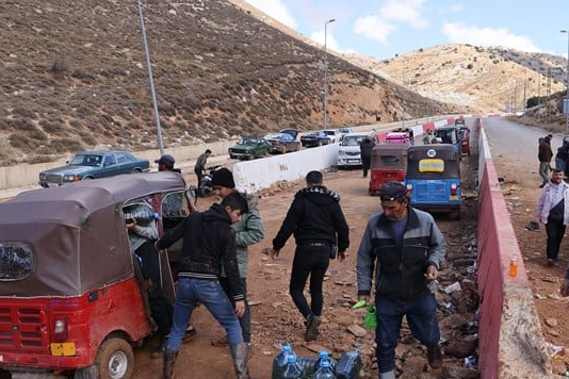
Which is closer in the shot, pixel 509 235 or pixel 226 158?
pixel 509 235

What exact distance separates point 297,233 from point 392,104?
71662mm

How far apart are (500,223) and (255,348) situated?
3207 mm

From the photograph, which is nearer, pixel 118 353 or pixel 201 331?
pixel 118 353

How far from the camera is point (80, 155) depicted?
20814 mm

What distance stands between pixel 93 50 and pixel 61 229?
4587 cm

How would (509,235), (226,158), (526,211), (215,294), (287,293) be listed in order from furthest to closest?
(226,158) > (526,211) > (287,293) > (509,235) > (215,294)

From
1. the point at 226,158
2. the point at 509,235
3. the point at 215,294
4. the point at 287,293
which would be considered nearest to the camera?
the point at 215,294

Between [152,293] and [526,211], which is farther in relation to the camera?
[526,211]

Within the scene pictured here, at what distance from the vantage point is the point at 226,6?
79269 mm

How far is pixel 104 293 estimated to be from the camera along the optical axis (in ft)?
17.1

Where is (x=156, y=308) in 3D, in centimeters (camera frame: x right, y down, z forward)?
(-134, 124, 591)

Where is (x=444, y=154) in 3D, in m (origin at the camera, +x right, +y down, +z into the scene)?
(3.97, -0.86, 13.76)

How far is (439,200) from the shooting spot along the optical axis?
13.3 metres

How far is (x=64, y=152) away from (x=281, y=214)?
1825cm

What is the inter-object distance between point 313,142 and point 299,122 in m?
19.6

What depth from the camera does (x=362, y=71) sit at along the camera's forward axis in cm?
7600

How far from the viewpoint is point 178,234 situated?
205 inches

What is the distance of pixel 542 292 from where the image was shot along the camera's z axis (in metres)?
7.51

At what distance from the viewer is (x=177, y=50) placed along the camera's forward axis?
55869 mm

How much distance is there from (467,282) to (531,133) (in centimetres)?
4901

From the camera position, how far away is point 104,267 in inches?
207

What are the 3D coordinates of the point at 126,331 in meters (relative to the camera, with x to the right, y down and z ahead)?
(-1.52, 1.37, 5.46)
